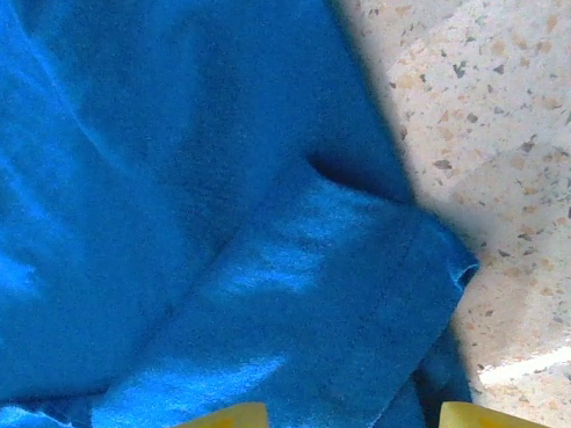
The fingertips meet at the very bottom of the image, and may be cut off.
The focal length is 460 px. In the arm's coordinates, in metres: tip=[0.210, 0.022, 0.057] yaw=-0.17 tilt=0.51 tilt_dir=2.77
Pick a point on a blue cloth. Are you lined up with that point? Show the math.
Blue cloth: pixel (203, 239)
Where the gripper would land: (423, 333)
Gap right in the picture ~ -0.082 m
Gap up in the picture ~ 0.015 m
Picture right, in the arm's axes = (cos(yaw), sin(yaw)) = (cos(-0.17), sin(-0.17)) = (0.986, -0.169)
Picture up, in the arm's axes = (-sin(yaw), cos(yaw)) = (0.169, 0.986)
Move = gap right * picture right + gap up * picture up = -0.082 * (0.986, -0.169) + 0.015 * (0.169, 0.986) = (-0.078, 0.029) m
Goal = tip + move = (0.210, 0.022) + (-0.078, 0.029) = (0.132, 0.051) m
Length of the move = sqrt((-0.078)**2 + 0.029**2) = 0.083 m
Lined up (within 0.02 m)? 0.083 >= 0.02, so no
